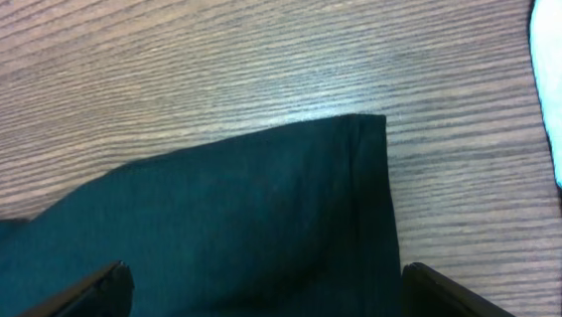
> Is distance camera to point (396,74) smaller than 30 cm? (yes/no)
yes
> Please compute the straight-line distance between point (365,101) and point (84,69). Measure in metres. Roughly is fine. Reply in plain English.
Going straight from point (365,101) to point (84,69) covers 0.17 m.
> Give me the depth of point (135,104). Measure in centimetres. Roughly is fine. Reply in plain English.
The camera is separated from point (135,104) by 19 cm.
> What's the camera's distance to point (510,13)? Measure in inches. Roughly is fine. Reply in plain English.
Point (510,13) sits 6 in from the camera.
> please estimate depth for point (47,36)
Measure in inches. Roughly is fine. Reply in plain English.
Point (47,36) lies at roughly 8 in from the camera.
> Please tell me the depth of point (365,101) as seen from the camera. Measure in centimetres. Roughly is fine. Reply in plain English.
Measured from the camera, point (365,101) is 17 cm away.
